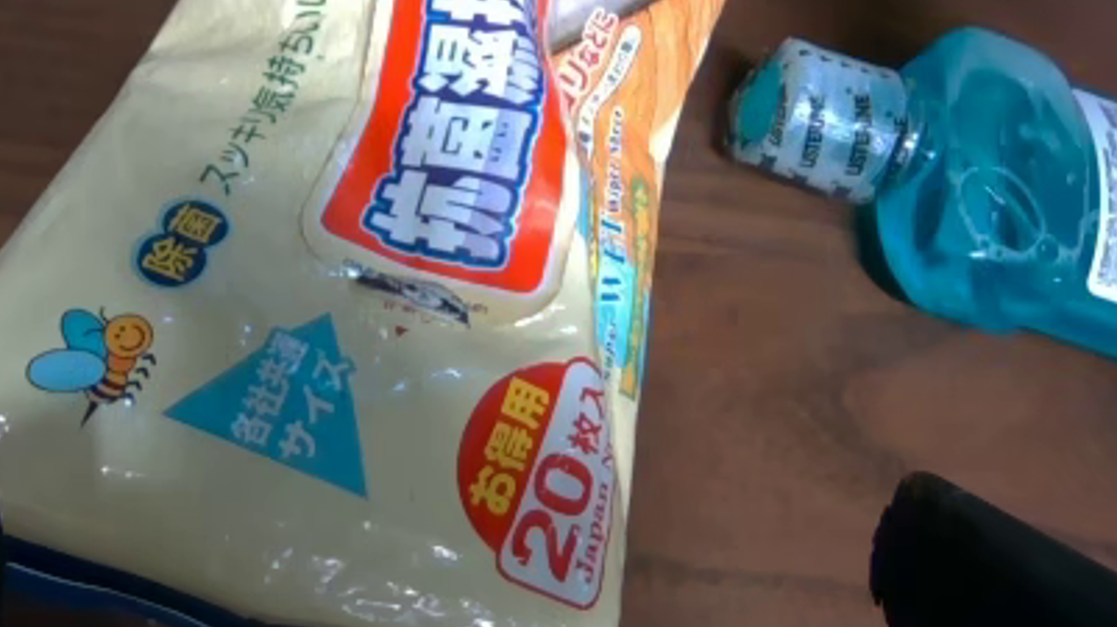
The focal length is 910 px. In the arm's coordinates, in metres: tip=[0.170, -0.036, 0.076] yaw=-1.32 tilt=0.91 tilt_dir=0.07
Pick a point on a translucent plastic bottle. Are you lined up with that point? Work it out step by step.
Translucent plastic bottle: pixel (1096, 229)
Spot straight below the gripper: (357, 552)
Error right in the picture ~ 0.166 m
Error up in the picture ~ 0.072 m
Picture right, in the arm's axes = (cos(yaw), sin(yaw)) = (cos(-1.32), sin(-1.32)) = (0.248, -0.969)
Picture up, in the arm's axes = (-sin(yaw), cos(yaw)) = (0.969, 0.248)
Move = error right * picture right + error up * picture up = 0.166 * (0.248, -0.969) + 0.072 * (0.969, 0.248) = (0.111, -0.143) m
Target = tip + move = (0.170, -0.036) + (0.111, -0.143) = (0.281, -0.179) m
Distance to move = sqrt(0.111**2 + (-0.143)**2) = 0.181 m
Lined up (within 0.02 m)? 0.181 >= 0.02, so no
